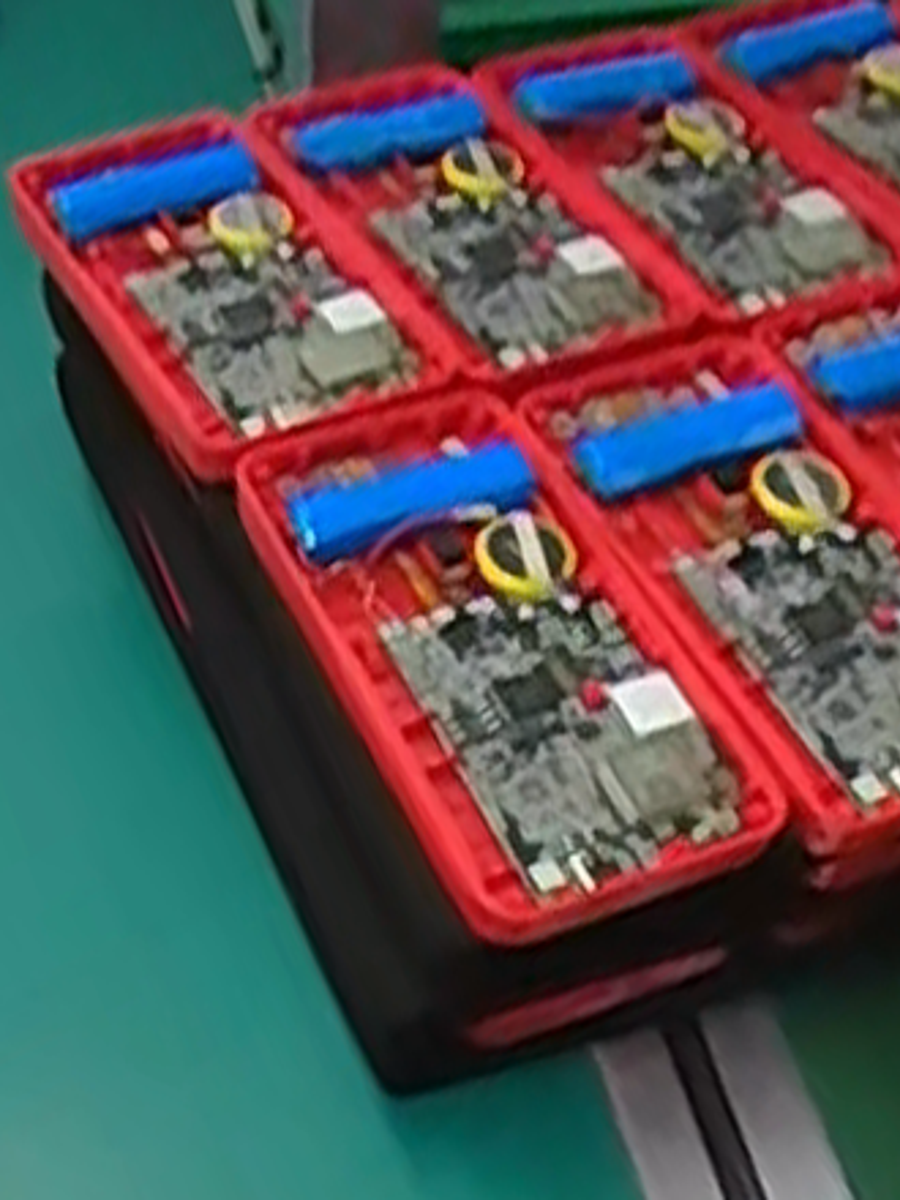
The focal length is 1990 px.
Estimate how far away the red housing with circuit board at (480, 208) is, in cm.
46.5
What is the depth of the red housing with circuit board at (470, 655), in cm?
38.2
